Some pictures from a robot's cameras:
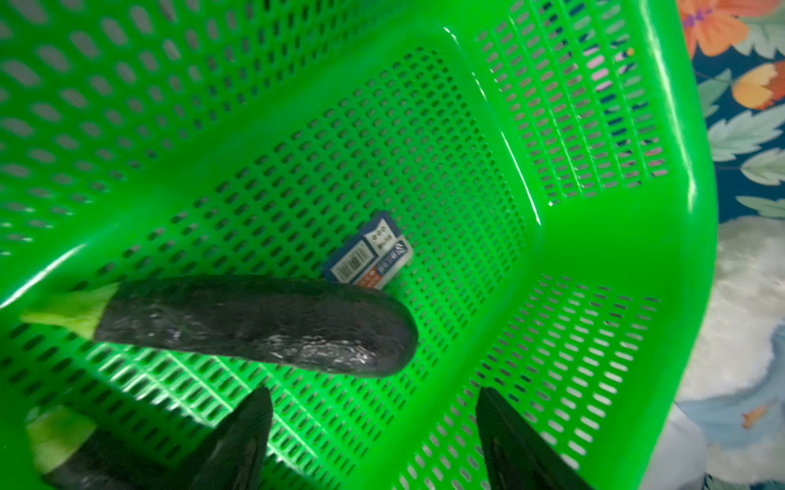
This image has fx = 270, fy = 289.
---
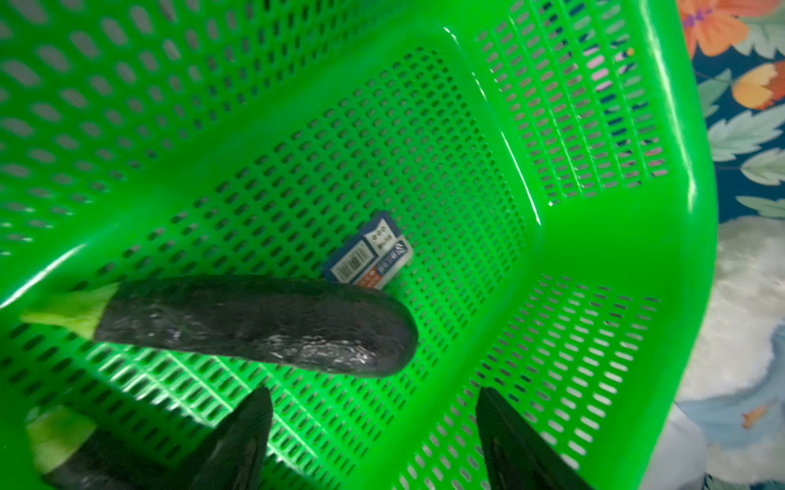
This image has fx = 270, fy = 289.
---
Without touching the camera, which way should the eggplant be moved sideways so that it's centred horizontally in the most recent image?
right
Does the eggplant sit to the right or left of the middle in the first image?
left
